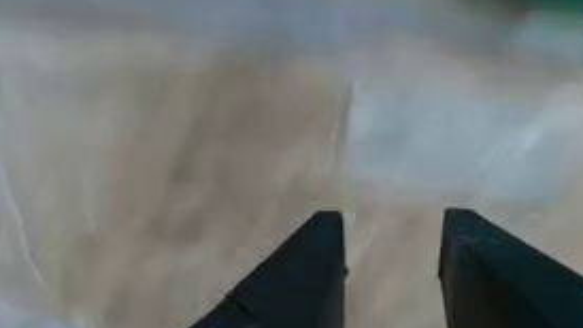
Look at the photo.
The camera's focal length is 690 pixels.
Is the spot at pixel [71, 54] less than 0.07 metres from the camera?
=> No
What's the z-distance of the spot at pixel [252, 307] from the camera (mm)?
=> Roughly 73 millimetres from the viewpoint.
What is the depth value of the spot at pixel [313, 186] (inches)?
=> I'd estimate 6.2 inches.
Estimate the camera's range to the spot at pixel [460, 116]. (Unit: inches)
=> That's 6.4 inches.
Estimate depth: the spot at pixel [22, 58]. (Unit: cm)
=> Its depth is about 17.9 centimetres.
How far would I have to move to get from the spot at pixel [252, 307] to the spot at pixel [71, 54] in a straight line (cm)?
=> It's about 12.5 centimetres.
